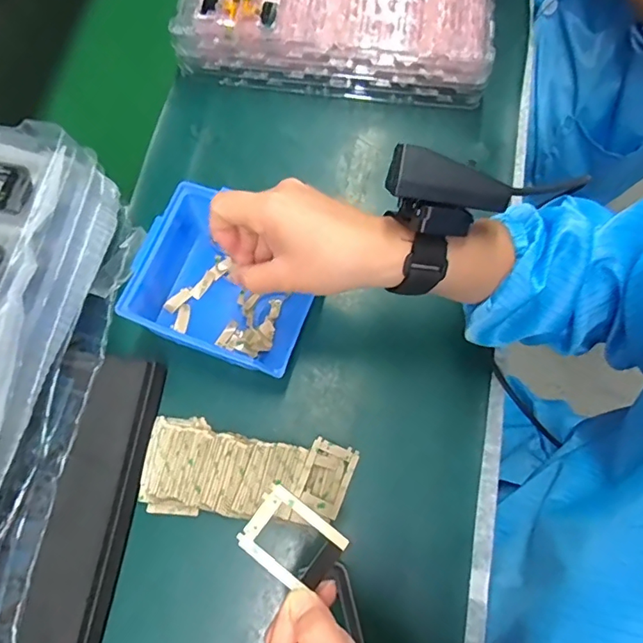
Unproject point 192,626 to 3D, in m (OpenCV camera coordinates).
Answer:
(-0.095, 0.225, 0.365)

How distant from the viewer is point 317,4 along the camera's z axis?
1.622 feet

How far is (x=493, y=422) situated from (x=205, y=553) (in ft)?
0.82

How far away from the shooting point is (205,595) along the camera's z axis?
0.37 m

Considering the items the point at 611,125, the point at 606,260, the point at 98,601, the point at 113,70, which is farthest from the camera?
the point at 611,125

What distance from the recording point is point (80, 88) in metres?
0.55

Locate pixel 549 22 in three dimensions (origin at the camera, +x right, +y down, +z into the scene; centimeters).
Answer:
(31.3, -41.0, 68.8)

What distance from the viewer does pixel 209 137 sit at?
0.49 meters

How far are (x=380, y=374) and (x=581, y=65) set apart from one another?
55.0cm

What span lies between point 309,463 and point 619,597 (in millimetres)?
220

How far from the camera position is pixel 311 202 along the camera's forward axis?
0.31 m

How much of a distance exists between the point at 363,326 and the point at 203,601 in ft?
0.82

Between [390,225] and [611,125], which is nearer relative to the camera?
[390,225]

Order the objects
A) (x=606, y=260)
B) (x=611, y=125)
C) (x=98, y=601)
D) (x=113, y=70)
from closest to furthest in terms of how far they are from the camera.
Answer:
(x=606, y=260), (x=98, y=601), (x=113, y=70), (x=611, y=125)

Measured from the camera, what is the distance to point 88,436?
1.235ft

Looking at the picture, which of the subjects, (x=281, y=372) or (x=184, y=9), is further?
(x=184, y=9)

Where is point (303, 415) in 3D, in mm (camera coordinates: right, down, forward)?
(-15, 78, 410)

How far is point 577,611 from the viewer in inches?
9.07

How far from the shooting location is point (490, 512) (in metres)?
0.39

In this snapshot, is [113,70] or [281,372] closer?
[281,372]

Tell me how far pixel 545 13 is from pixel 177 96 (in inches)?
20.90

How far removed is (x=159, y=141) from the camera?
0.49 meters

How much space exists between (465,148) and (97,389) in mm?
396
